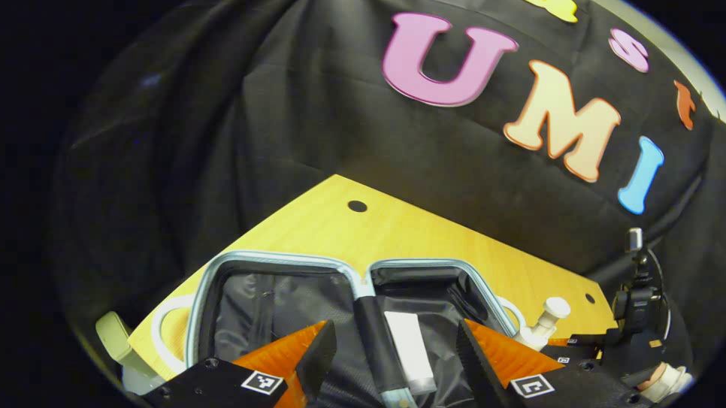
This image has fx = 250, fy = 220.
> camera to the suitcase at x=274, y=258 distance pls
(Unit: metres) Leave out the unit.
0.325
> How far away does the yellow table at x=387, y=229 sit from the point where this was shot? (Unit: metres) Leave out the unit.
0.596
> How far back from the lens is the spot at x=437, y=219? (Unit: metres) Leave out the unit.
0.705
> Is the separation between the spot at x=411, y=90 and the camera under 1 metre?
yes
